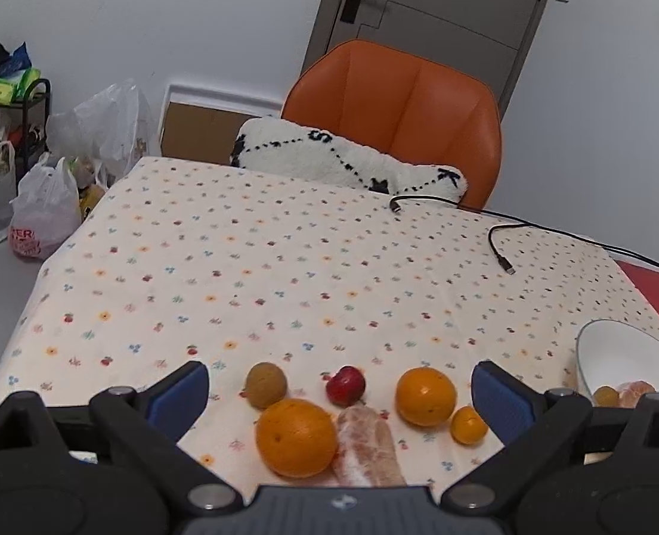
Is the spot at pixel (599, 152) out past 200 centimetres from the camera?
no

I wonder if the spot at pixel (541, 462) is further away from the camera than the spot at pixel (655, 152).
no

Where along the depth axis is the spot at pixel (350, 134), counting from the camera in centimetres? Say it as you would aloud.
ninety-six centimetres

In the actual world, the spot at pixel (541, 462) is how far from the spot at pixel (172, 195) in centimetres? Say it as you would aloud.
forty-three centimetres

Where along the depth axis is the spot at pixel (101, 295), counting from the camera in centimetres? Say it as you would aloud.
twenty-nine centimetres

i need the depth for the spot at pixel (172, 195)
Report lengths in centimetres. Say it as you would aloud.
forty-three centimetres

